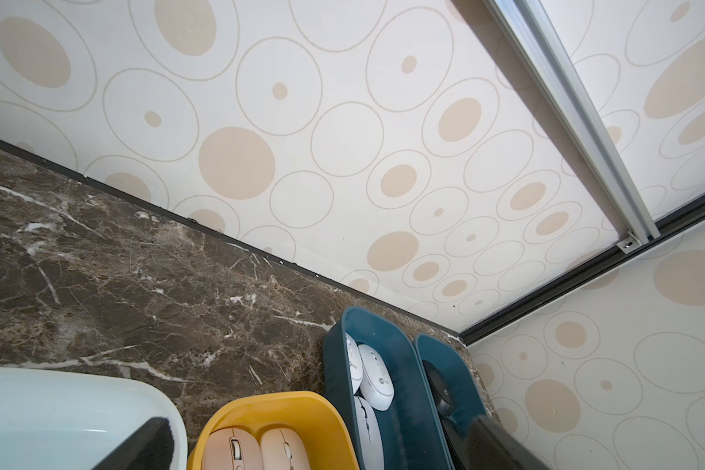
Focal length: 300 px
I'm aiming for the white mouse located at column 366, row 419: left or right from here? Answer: Right.
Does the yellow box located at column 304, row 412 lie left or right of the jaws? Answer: Left.
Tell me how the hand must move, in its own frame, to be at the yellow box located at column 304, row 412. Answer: Left: 0.014 meters, down: 0.196 meters, forward: 0.163 meters.
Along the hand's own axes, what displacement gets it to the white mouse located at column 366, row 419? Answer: Right: 0.066 meters, down: 0.261 meters, forward: 0.203 meters.
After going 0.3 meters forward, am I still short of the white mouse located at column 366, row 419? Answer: No.
